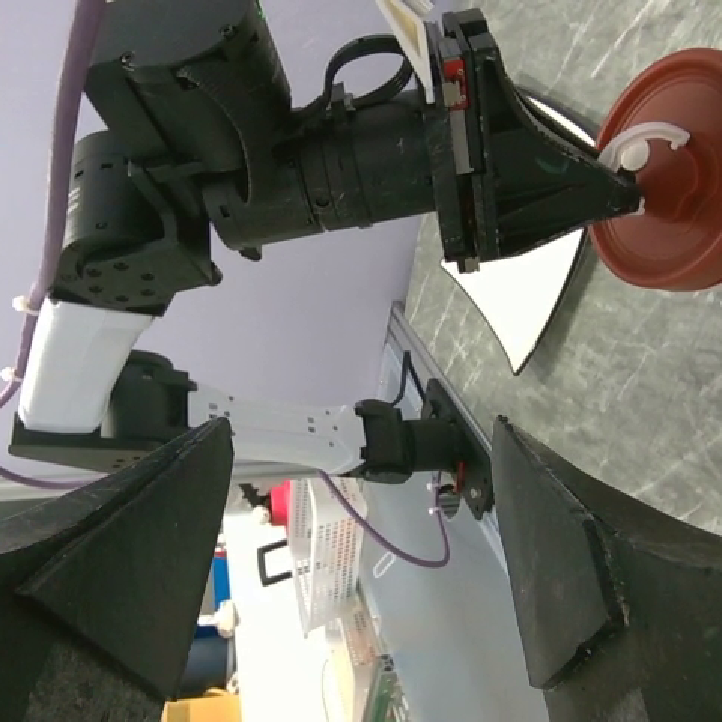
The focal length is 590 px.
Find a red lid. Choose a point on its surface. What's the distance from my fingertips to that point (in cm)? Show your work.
Where the fingertips would meet: at (358, 431), depth: about 14.9 cm
Red lid: at (721, 194), depth: about 26.1 cm
Forward = object depth - fingertip depth = 26.1 - 14.9 = 11.2 cm
Right of the fingertips: about 15.8 cm
Down from the fingertips: about -9.1 cm
Distance = sqrt(forward^2 + right^2 + down^2) = sqrt(11.2^2 + 15.8^2 + (-9.1)^2) = 21.4 cm
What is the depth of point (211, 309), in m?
0.852
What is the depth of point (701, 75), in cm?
27.1
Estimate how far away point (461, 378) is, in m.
0.714
